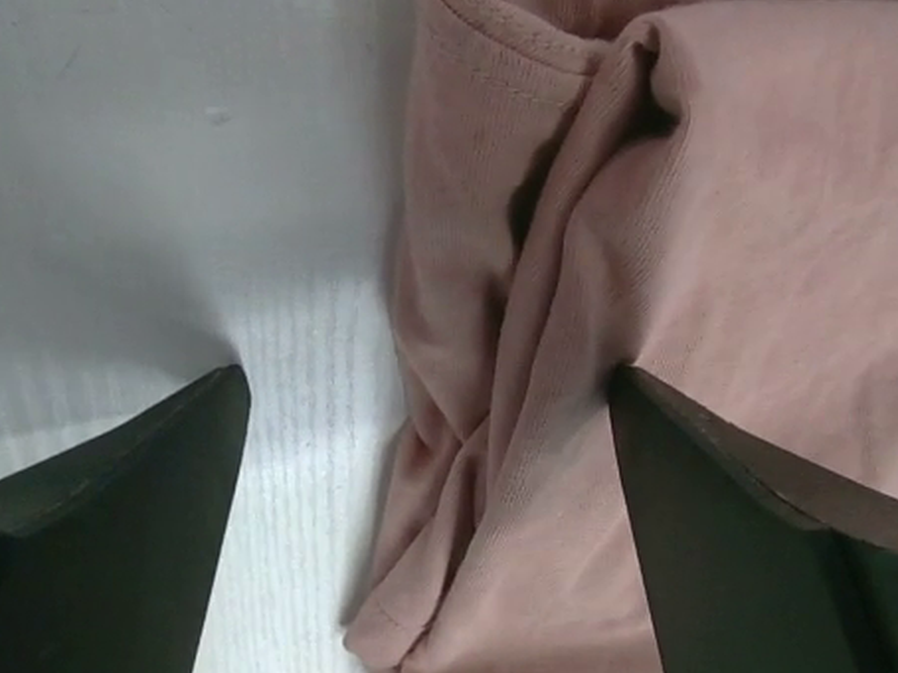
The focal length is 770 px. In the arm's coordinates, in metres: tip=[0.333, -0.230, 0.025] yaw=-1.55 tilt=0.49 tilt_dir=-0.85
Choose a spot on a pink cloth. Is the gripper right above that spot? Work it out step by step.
Pink cloth: at (788, 206)
Going straight down, the gripper lands at: (409, 384)
Offset right in the image ≈ 0.061 m
Offset up in the image ≈ 0.037 m
Image right, in the arm's axes = (cos(yaw), sin(yaw)) = (cos(-1.55), sin(-1.55)) = (0.021, -1.000)
Image up, in the arm's axes = (-sin(yaw), cos(yaw)) = (1.000, 0.021)
Move = offset right × image right + offset up × image up = 0.061 × (0.021, -1.000) + 0.037 × (1.000, 0.021) = (0.038, -0.060) m
Goal = tip + move = (0.333, -0.230) + (0.038, -0.060) = (0.371, -0.290) m
Length of the move = √(0.038² + (-0.060)²) = 0.071 m
Lined up (within 0.02 m)? 0.071 ≥ 0.02, so no
